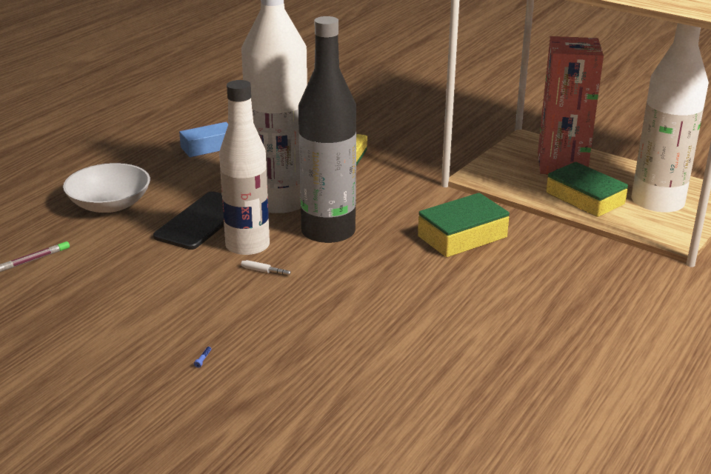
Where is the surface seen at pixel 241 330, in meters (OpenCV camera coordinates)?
(-0.136, 0.112, 1.216)

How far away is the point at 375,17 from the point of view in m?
2.218

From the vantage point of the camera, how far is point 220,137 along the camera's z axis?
1628 millimetres

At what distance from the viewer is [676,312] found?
49.41 inches

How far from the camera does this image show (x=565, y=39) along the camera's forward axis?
1506 millimetres

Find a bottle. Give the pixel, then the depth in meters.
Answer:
(327,144), 1.318 meters

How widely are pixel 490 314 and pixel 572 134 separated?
397 millimetres

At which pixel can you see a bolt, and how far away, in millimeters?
[201, 358], 1158 millimeters

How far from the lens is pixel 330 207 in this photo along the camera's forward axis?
4.479ft

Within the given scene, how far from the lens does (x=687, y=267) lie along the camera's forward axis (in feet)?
4.408

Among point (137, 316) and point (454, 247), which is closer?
point (137, 316)

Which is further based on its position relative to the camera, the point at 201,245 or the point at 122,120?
the point at 122,120

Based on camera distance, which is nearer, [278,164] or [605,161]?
[278,164]

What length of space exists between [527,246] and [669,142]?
0.243 meters

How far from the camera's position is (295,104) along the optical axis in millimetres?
1391

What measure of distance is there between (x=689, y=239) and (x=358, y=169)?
50.2 cm

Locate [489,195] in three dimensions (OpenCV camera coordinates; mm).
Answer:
(197, -60, 1498)

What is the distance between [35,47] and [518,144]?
1.015 m

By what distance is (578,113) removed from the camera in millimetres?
1499
